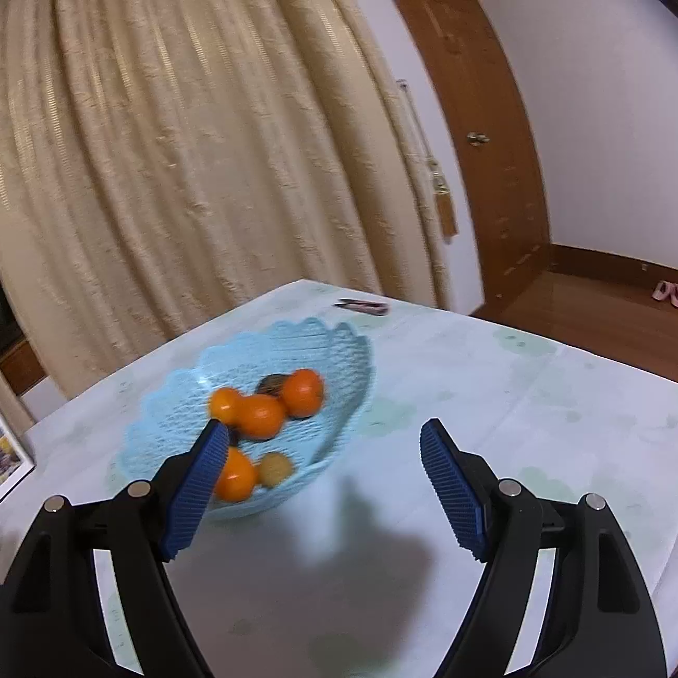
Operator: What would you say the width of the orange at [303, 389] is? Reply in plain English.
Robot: Looks like 35 millimetres.
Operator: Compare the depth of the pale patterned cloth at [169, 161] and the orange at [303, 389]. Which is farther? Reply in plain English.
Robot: The pale patterned cloth is farther.
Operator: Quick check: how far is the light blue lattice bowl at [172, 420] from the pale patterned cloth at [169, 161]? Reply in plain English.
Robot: Estimated: 606 millimetres.
